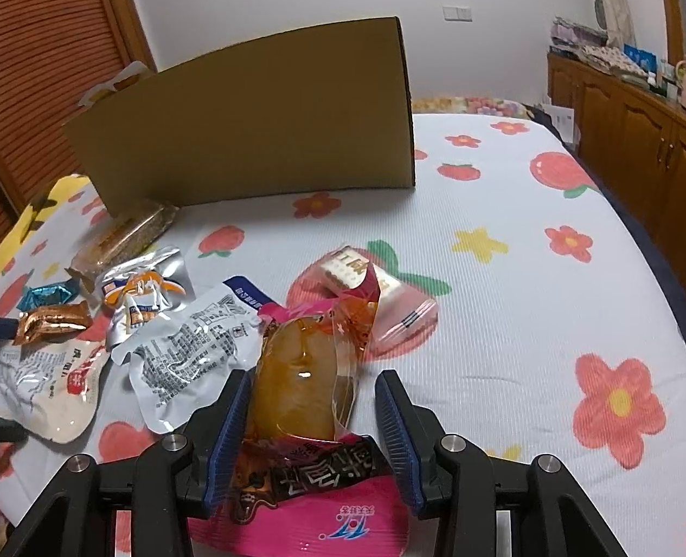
Prompt: The point at (x=460, y=409): less than 3 in from camera? True or false?
Response: false

Prompt: Roughly how far is the point at (x=430, y=384) from the point at (x=394, y=383) in the actual scene, in inches? Leave out the unit.
Response: 1.0

Prompt: what depth is the point at (x=430, y=384) at
(Unit: inches) Leave out the unit.
Response: 4.9

Prompt: Camera-to-point at (x=582, y=299) range, in inches? Leave out the unit.
Response: 5.5

